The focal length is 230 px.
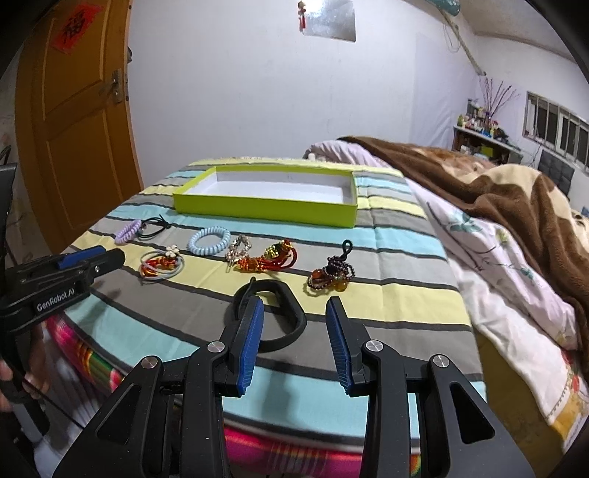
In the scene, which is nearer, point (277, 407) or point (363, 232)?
point (277, 407)

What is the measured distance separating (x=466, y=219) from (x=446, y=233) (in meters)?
0.062

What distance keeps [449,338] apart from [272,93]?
1478 millimetres

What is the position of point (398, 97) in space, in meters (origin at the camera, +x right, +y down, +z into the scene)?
(0.842, -1.196, 1.372)

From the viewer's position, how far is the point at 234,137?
4.185 ft

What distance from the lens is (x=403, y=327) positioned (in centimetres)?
16.5

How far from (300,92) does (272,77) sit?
0.681ft

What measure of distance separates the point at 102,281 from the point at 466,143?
280.0 cm

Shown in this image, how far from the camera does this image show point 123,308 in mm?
173

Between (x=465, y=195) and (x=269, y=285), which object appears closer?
(x=269, y=285)

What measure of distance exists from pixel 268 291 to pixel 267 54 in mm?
1463

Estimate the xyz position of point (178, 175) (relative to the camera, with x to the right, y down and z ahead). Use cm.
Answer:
(-29.1, -18.2, 50.4)

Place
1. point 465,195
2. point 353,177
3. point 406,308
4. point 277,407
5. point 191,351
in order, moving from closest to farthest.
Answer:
1. point 277,407
2. point 191,351
3. point 406,308
4. point 353,177
5. point 465,195

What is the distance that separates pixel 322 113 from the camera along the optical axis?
1331mm

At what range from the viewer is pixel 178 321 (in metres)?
0.170

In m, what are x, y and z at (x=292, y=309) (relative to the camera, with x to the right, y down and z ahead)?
(0.000, 0.048, 0.171)

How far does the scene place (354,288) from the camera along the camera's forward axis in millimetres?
206

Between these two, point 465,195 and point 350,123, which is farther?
point 350,123

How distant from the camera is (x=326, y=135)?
4.715 ft

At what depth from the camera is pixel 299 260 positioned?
24.0cm

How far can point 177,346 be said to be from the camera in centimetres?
15.0

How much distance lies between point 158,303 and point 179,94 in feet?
4.542

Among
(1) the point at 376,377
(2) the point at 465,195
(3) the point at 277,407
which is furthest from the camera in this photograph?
(2) the point at 465,195
